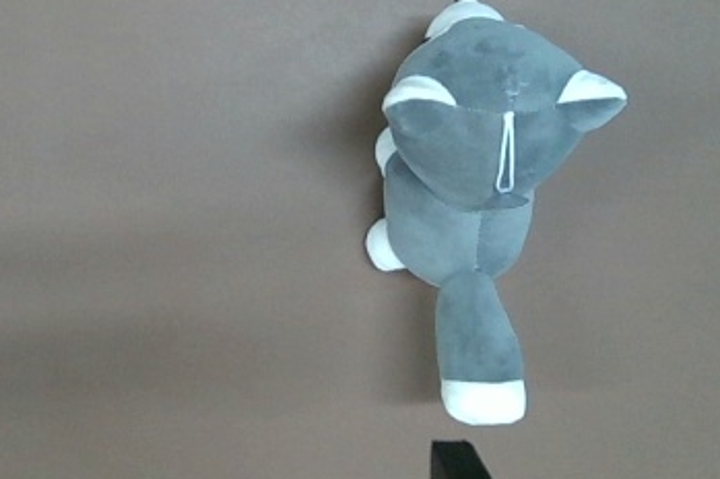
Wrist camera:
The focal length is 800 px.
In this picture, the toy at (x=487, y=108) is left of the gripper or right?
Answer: My answer: right.
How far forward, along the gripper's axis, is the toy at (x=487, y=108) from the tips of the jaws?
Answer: Roughly 0.30 meters ahead of the tips.
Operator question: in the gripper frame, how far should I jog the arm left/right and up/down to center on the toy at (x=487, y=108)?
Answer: Go 0.15 meters right and 0.06 meters up.
